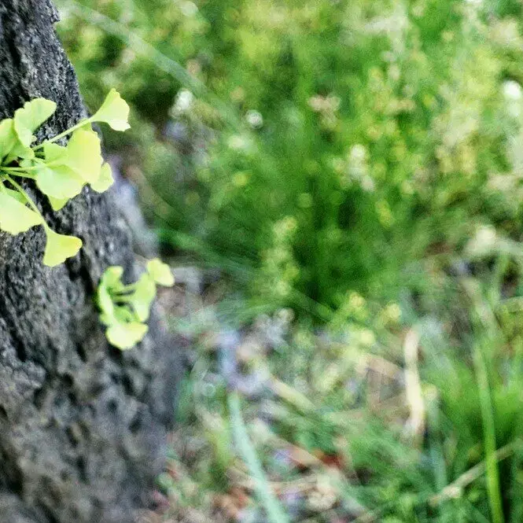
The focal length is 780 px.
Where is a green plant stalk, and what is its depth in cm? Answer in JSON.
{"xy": [27, 199], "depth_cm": 36.6}
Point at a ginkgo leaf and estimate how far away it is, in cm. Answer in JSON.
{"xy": [85, 155], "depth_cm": 34.9}
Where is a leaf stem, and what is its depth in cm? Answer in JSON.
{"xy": [63, 134], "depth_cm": 35.1}
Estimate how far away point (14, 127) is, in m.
0.347
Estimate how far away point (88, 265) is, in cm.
50.6
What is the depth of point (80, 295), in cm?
51.7
